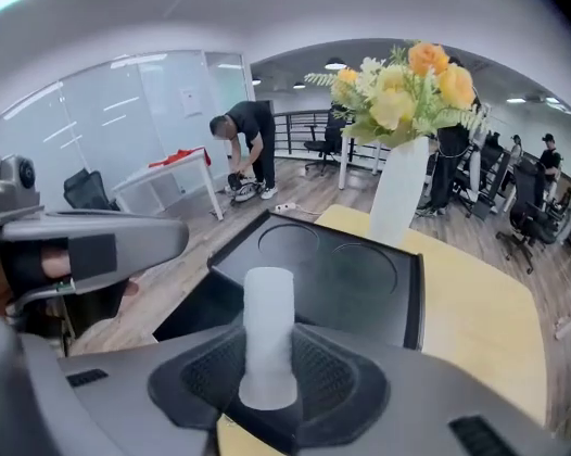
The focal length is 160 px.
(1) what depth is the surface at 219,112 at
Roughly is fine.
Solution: About 261 centimetres.
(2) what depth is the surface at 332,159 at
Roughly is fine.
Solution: About 288 centimetres.
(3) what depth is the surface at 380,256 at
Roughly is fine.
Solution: About 19 centimetres.
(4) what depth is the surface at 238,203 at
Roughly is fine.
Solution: About 209 centimetres.
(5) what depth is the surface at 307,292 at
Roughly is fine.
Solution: About 16 centimetres.
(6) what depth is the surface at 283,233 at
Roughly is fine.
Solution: About 23 centimetres.
